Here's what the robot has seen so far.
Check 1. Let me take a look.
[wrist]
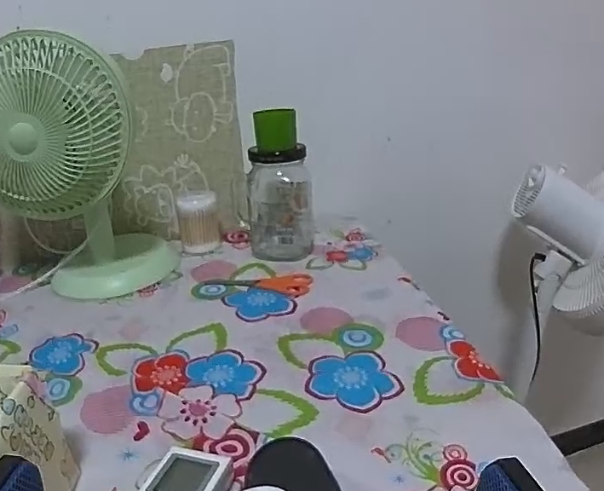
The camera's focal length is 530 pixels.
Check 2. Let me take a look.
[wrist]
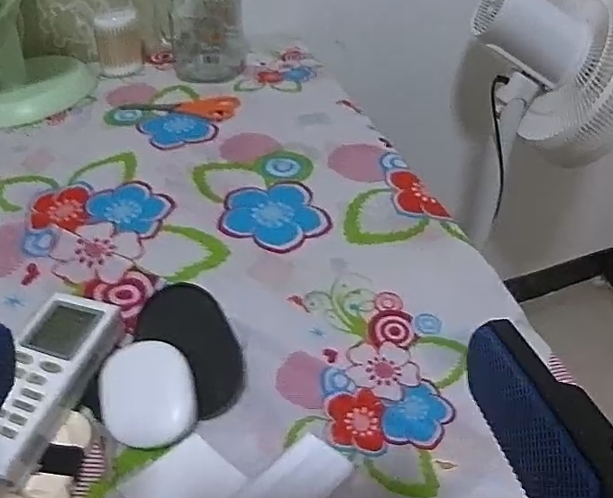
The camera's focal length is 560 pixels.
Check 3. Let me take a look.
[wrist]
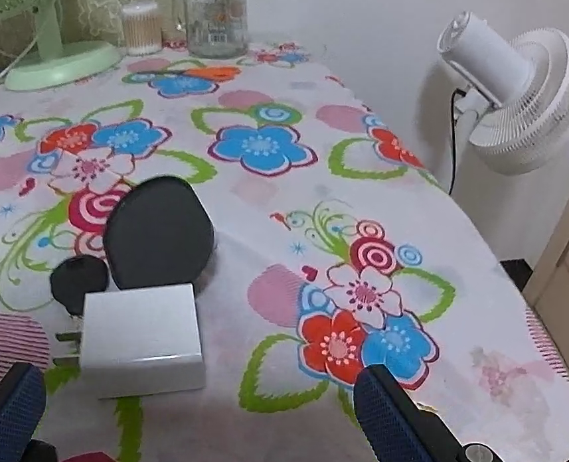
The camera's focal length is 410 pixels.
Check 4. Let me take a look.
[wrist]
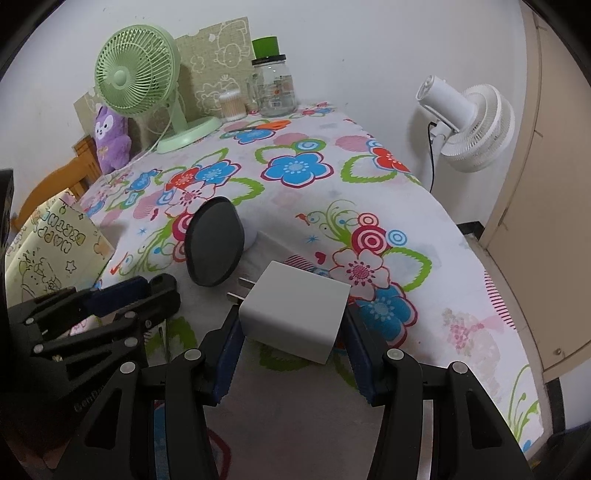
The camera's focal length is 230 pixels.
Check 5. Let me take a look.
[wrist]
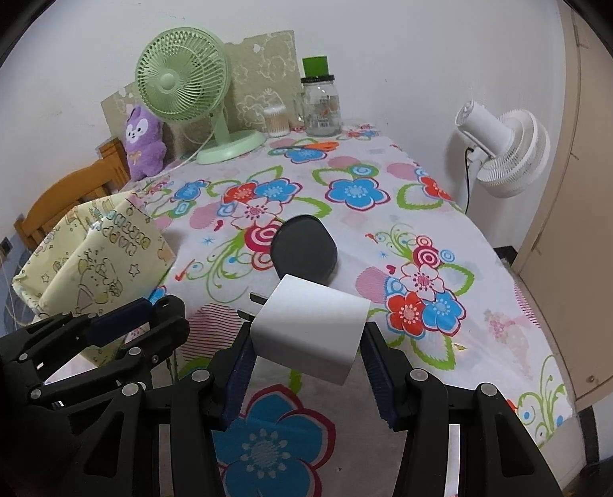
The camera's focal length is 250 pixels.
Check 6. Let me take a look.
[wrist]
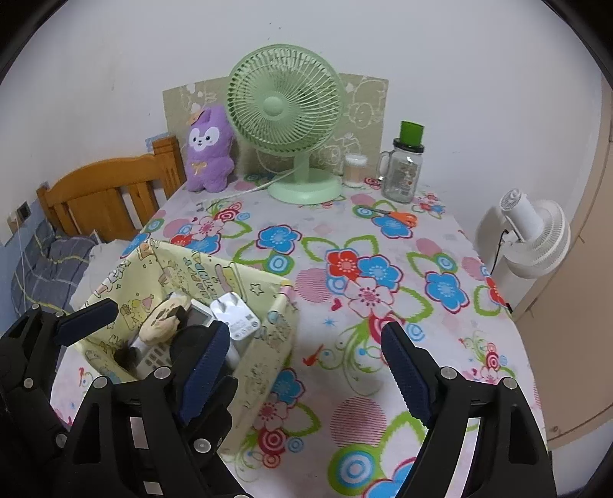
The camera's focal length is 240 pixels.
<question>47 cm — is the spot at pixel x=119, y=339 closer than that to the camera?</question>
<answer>Yes</answer>
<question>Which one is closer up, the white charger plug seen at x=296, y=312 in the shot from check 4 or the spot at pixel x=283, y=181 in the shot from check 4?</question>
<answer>The white charger plug seen at x=296, y=312 in the shot from check 4</answer>
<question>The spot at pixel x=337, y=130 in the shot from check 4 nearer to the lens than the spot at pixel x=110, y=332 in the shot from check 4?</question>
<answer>No</answer>
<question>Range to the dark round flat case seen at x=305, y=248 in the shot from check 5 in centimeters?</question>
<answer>20.2 cm</answer>
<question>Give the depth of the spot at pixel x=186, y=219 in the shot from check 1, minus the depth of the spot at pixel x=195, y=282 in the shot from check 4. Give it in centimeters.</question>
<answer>54.4 cm</answer>
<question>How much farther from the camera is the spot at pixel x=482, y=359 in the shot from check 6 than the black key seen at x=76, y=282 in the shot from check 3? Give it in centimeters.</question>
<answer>4.1 cm</answer>
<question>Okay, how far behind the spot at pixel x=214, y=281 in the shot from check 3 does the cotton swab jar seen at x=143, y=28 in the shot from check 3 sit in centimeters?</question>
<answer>31.2 cm</answer>
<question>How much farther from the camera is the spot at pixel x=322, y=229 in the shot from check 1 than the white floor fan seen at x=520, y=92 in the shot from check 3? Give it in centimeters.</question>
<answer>20.7 cm</answer>
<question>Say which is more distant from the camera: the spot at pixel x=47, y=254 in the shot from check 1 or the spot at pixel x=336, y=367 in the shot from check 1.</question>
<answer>The spot at pixel x=47, y=254 in the shot from check 1</answer>
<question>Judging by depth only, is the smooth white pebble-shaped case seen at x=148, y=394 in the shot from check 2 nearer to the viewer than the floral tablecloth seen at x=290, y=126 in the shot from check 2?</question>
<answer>Yes</answer>
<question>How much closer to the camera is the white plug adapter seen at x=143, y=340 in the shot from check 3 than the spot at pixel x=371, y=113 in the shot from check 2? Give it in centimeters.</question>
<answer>71.1 cm</answer>
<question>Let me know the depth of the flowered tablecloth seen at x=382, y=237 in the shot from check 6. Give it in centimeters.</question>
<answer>40.6 cm</answer>
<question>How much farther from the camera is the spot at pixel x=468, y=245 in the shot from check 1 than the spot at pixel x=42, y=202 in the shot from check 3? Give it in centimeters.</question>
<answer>65.1 cm</answer>
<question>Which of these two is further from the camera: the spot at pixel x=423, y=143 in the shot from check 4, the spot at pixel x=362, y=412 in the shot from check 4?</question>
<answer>The spot at pixel x=423, y=143 in the shot from check 4</answer>
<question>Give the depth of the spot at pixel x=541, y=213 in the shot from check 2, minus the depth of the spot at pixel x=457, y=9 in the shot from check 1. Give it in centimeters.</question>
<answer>39.9 cm</answer>
